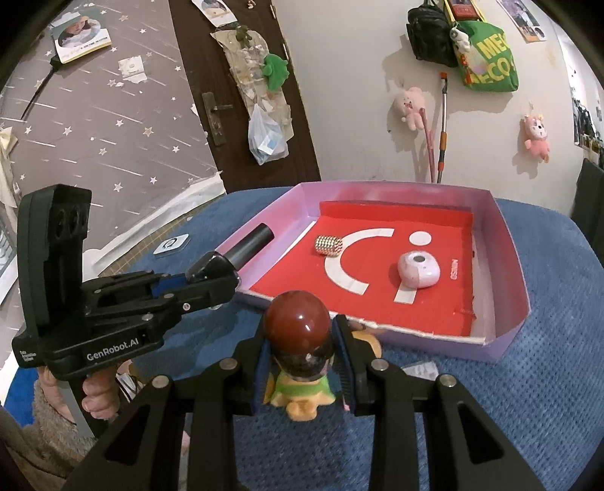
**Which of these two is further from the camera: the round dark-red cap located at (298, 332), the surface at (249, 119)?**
the surface at (249, 119)

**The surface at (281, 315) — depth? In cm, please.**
about 8.3 cm

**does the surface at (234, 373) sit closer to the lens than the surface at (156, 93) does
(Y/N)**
Y

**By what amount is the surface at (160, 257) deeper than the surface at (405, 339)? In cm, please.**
about 31.1 cm

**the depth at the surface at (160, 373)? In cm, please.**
about 21.8 cm

